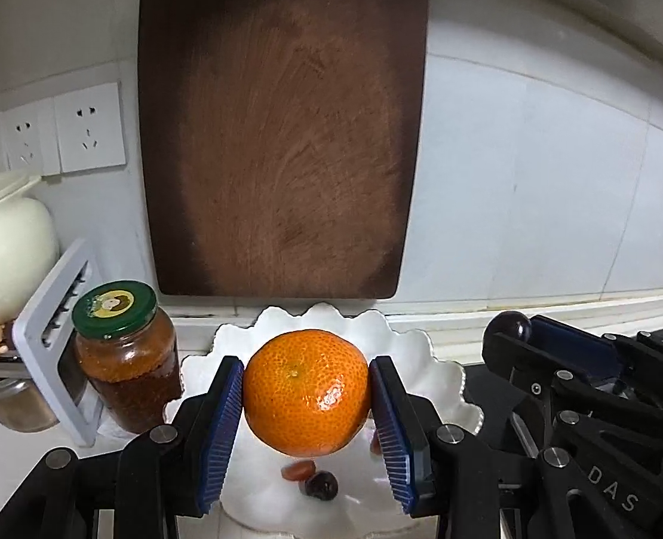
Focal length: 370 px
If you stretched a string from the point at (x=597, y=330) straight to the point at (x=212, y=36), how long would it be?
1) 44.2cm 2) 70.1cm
2
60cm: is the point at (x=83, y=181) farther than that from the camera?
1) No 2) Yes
1
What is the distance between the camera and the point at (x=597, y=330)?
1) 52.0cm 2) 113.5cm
1
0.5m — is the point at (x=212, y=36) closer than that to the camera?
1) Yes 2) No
1
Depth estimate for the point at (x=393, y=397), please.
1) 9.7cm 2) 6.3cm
1
